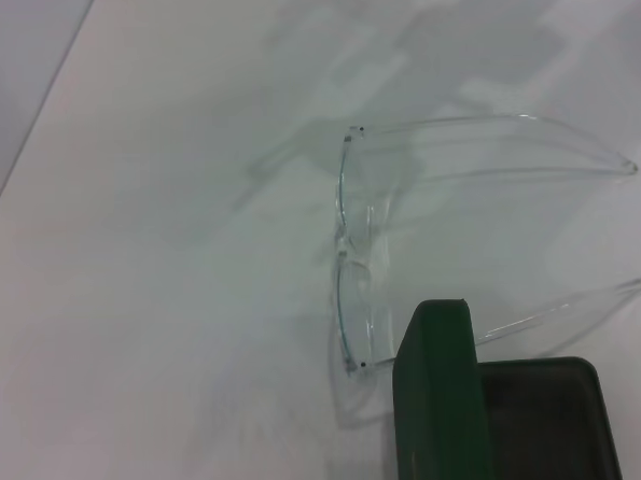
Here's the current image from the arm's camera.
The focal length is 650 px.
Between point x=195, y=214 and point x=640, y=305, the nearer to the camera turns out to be point x=640, y=305.
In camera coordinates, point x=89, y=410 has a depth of 37 centimeters.
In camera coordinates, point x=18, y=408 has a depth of 38 centimeters.
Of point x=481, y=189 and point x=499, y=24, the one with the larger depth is point x=499, y=24.
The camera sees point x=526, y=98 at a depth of 40 centimeters.
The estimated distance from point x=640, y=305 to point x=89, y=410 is 29 centimeters.
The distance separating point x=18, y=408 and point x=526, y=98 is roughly 35 centimeters.
